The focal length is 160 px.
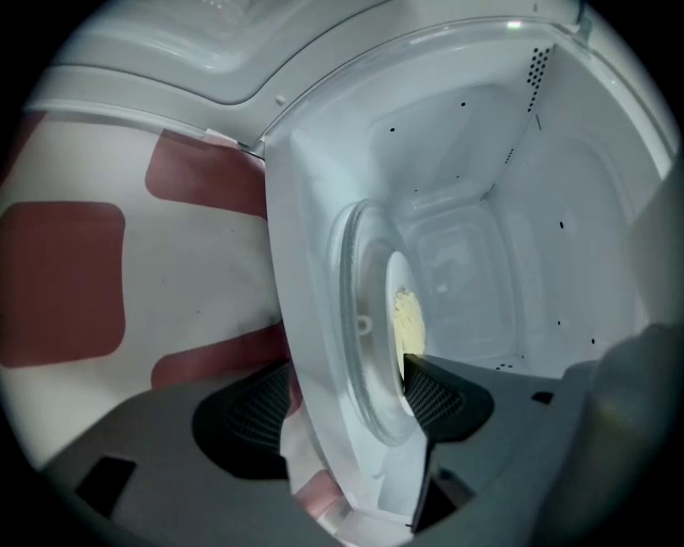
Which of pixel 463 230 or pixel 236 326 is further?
pixel 463 230

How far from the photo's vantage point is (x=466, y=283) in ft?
0.792

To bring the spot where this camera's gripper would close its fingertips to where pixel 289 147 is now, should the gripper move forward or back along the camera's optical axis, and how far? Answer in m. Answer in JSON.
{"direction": "back", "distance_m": 0.034}

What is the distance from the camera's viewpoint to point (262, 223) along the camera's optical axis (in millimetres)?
99

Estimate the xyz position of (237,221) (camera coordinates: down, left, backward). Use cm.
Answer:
(-3.6, 6.6, -8.7)

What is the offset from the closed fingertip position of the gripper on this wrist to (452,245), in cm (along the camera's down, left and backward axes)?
(-11.3, -18.2, -14.1)

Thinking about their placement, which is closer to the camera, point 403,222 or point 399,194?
point 399,194

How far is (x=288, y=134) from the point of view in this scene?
0.247 ft

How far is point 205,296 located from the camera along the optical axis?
0.067m

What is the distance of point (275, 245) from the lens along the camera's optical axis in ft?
0.254

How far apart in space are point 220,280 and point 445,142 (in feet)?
0.728

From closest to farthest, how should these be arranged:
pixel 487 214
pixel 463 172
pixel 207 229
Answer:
pixel 207 229 < pixel 463 172 < pixel 487 214

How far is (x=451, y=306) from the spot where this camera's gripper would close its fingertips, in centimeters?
23.5

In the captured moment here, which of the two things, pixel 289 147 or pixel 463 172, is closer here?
pixel 289 147

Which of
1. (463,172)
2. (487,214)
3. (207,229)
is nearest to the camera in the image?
(207,229)

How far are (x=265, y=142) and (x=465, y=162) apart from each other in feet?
0.710

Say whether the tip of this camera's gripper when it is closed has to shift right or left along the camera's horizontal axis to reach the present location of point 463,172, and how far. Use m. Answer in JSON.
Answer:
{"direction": "right", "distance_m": 0.150}

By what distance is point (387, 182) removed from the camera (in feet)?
0.540

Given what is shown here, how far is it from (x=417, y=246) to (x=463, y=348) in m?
0.209

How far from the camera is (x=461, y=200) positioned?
0.705ft

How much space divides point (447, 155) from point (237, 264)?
224mm

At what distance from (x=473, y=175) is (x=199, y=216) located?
11.67 inches

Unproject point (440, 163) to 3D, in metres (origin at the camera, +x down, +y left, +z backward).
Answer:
(-0.136, -0.113, -0.150)

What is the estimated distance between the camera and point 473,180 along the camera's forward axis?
6.82 inches

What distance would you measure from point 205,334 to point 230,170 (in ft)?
0.334

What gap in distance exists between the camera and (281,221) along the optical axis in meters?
0.076

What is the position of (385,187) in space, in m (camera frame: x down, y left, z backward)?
(-0.107, -0.048, -0.172)
